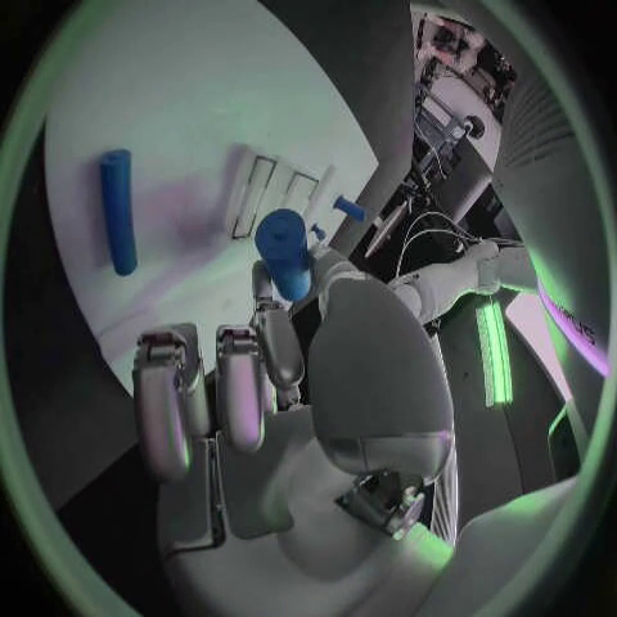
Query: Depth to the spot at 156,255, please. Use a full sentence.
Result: The camera is separated from the spot at 156,255 by 3.4 inches.
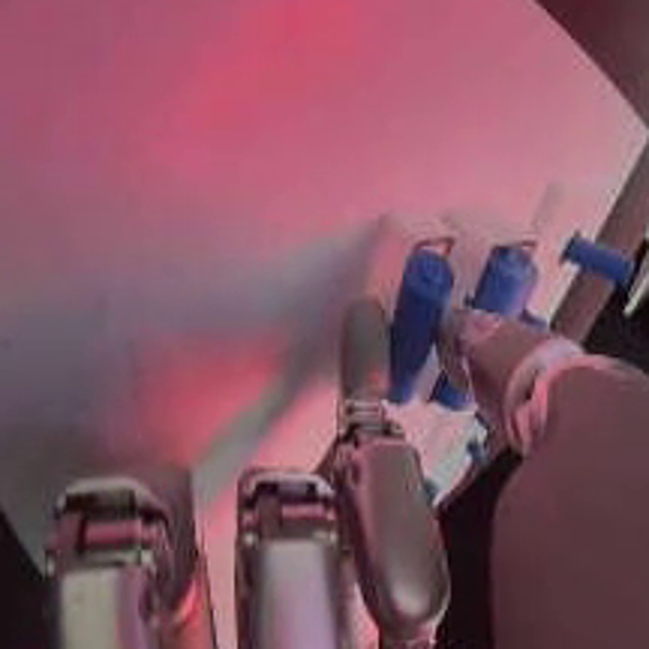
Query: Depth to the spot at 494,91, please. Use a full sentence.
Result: The camera is separated from the spot at 494,91 by 4.7 inches.
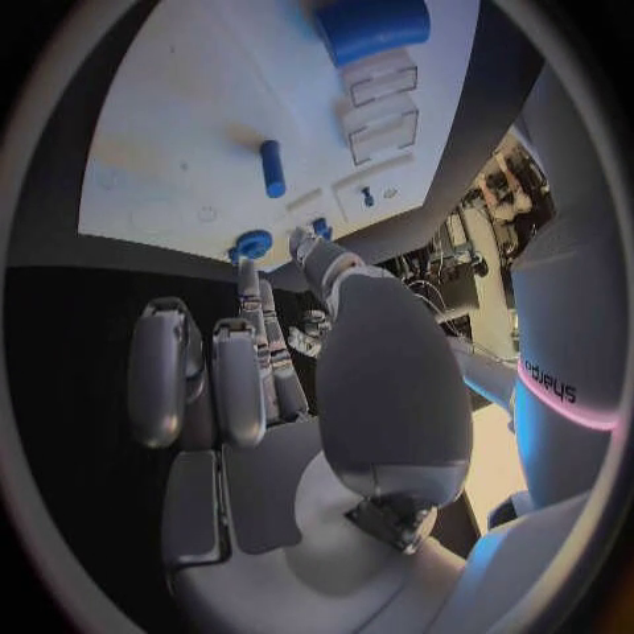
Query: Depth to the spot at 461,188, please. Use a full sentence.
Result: The camera is separated from the spot at 461,188 by 10.1 inches.
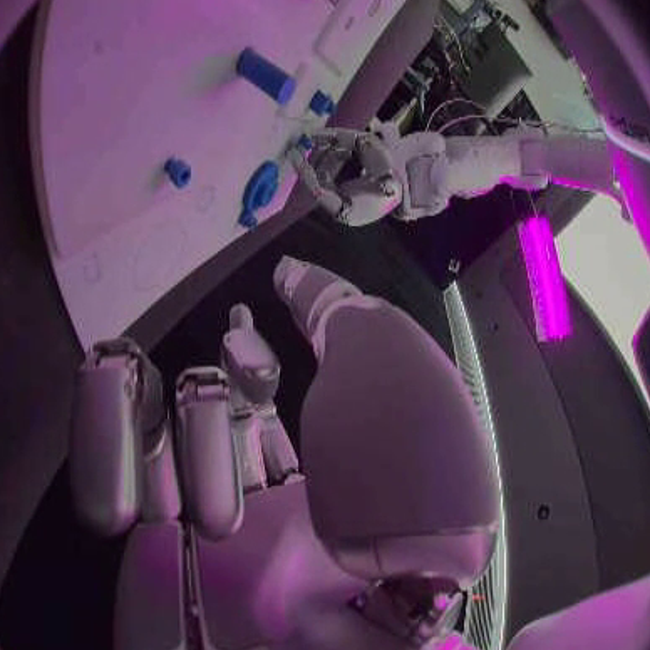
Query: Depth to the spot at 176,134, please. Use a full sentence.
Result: The camera is separated from the spot at 176,134 by 4.3 inches.
